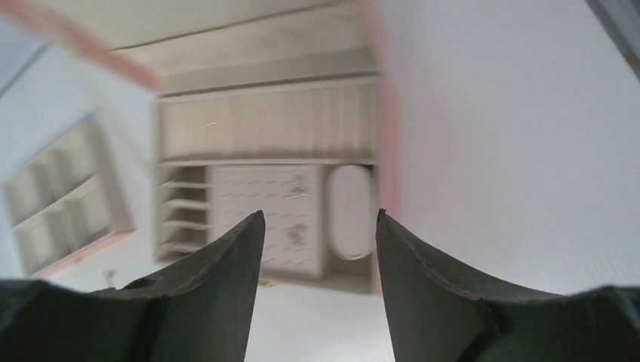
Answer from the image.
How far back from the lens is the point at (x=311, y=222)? 26.8cm
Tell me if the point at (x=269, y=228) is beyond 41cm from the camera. no
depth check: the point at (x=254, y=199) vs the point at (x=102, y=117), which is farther the point at (x=102, y=117)
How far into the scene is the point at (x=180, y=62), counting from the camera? 28.4cm
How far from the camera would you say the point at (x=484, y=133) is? 28.9cm
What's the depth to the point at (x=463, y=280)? 7.7cm
